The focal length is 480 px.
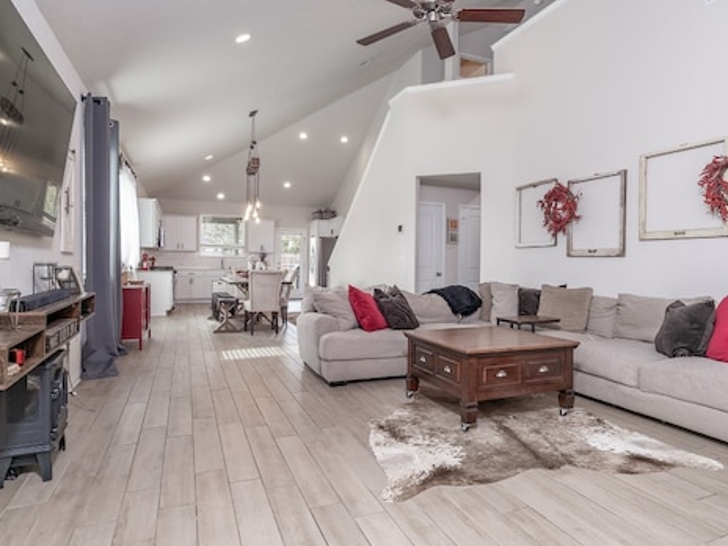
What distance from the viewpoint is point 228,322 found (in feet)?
26.6

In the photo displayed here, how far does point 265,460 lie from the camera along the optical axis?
111 inches

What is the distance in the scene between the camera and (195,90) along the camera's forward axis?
591cm

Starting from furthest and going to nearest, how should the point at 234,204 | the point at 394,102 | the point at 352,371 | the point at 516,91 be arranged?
the point at 234,204 > the point at 394,102 > the point at 516,91 > the point at 352,371

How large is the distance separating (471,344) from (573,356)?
3.22ft

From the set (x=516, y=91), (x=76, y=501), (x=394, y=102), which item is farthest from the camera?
(x=394, y=102)

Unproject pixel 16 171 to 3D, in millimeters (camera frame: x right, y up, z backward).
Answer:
(-1727, 508, -2596)

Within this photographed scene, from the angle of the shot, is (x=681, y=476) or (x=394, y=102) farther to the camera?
(x=394, y=102)

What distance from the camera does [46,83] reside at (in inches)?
115

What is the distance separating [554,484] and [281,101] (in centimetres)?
741

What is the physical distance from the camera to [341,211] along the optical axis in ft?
43.5

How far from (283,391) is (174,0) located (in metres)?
3.16

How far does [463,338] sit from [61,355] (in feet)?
8.52

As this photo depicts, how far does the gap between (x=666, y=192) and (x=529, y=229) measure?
73.9 inches

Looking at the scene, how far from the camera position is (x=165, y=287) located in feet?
31.9

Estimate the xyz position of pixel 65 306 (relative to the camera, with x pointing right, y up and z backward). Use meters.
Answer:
(-1.64, -0.19, -2.84)

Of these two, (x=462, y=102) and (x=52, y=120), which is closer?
(x=52, y=120)

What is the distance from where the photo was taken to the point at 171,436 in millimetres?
3242

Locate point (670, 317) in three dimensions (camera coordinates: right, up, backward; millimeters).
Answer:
(2350, -343, -3476)

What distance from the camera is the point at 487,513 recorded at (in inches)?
83.7

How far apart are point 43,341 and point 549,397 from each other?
139 inches

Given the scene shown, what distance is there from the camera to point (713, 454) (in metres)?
2.74

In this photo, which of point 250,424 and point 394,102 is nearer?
point 250,424
